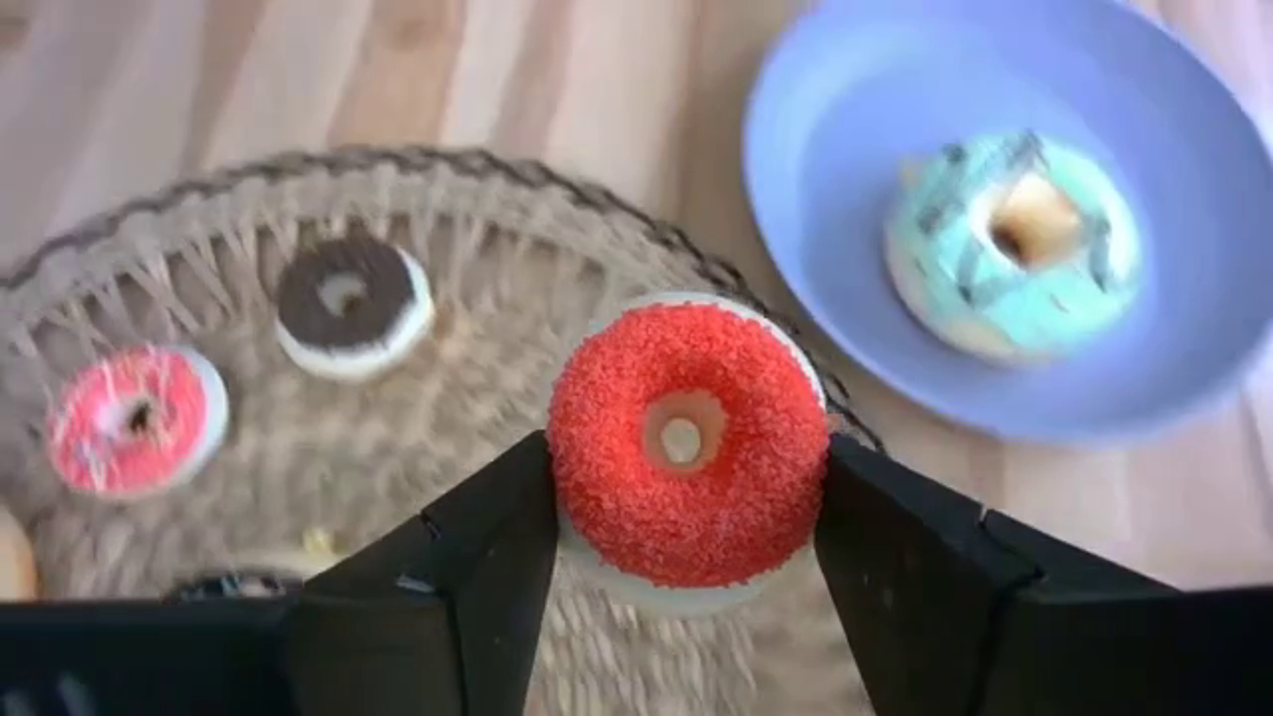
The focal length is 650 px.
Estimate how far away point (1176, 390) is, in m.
0.212
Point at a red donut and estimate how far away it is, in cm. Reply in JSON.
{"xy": [697, 524], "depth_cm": 9.1}
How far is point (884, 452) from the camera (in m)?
0.217
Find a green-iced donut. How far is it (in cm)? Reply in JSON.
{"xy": [1009, 231], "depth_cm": 22.3}
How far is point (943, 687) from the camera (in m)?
0.069
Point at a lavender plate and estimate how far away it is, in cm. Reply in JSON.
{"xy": [896, 76], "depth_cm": 26.3}
